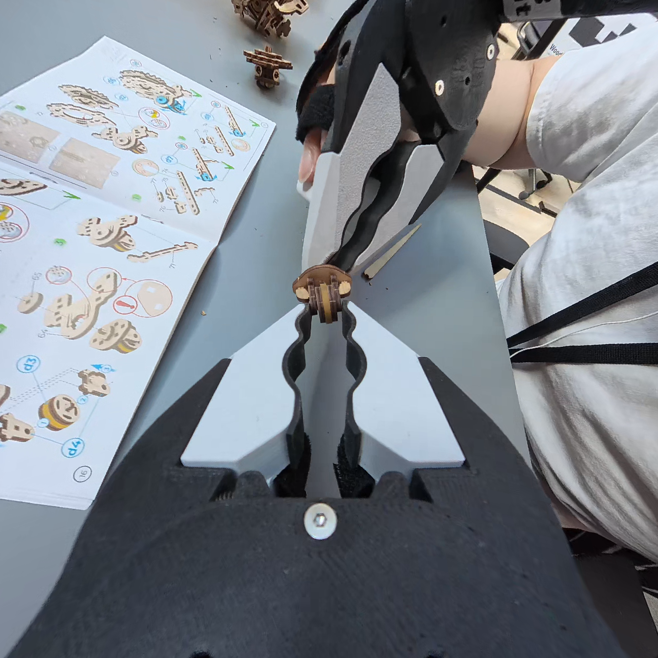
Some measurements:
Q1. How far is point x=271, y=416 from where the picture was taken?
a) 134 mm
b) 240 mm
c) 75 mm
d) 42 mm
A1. c

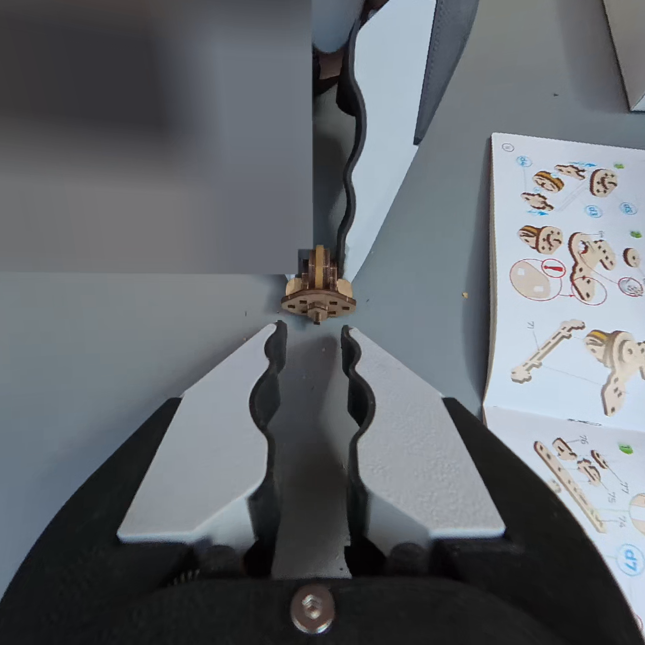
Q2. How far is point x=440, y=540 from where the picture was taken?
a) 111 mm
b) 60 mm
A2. b

